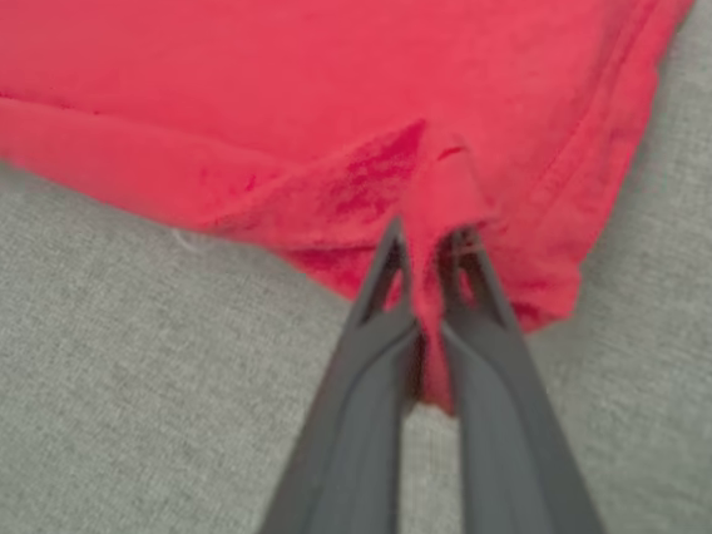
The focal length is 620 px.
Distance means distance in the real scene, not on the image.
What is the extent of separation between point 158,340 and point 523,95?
12.8cm

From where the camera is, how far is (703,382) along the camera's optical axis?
0.14 m

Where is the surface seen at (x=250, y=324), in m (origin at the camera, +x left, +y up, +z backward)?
(0.029, -0.015, -0.178)

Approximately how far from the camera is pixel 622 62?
0.571 ft

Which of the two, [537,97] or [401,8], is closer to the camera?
[537,97]

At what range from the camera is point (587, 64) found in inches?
6.77

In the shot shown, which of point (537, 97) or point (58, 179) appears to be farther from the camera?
point (58, 179)

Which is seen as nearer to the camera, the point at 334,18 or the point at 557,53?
the point at 557,53

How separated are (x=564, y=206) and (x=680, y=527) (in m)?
0.08

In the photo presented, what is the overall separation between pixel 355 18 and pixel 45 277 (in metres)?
0.13

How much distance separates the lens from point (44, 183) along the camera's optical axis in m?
0.22

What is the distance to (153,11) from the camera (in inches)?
8.94

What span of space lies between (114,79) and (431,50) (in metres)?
0.11

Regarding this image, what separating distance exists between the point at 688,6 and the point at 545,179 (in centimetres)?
8.1

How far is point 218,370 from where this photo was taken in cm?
17.7

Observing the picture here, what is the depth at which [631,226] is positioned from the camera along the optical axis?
0.16 metres

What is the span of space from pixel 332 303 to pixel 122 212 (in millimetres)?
79

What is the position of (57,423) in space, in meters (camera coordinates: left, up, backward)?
(0.085, -0.044, -0.188)

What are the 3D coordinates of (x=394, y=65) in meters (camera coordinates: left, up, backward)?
(-0.012, 0.066, -0.193)

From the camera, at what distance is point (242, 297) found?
18.1 centimetres

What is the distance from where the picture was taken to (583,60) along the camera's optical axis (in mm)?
173
